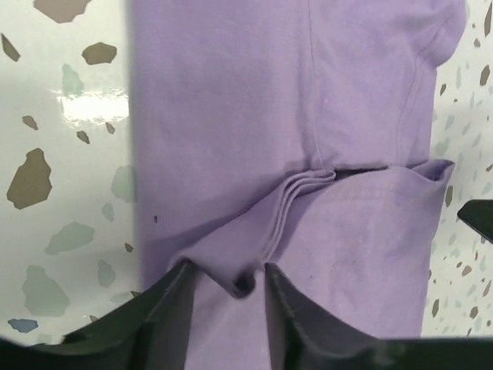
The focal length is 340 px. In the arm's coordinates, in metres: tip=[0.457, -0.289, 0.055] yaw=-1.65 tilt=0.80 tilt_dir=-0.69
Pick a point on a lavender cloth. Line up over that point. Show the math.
Lavender cloth: at (261, 97)
Where the gripper would land: (209, 255)
Gap right in the image: about 0.034 m
Gap up in the image: about 0.075 m
Image right, in the arm's axes = (cos(yaw), sin(yaw)) = (cos(-1.65), sin(-1.65)) = (-0.079, -0.997)
Image up, in the arm's axes = (-sin(yaw), cos(yaw)) = (0.997, -0.079)
Move = gap right * image right + gap up * image up = 0.034 * (-0.079, -0.997) + 0.075 * (0.997, -0.079) = (0.072, -0.040) m
Goal = tip + move = (0.457, -0.289) + (0.072, -0.040) = (0.529, -0.329) m
Distance to move = sqrt(0.072^2 + (-0.040)^2) = 0.082 m
Lined up to begin with (within 0.02 m)? 0.082 >= 0.02, so no
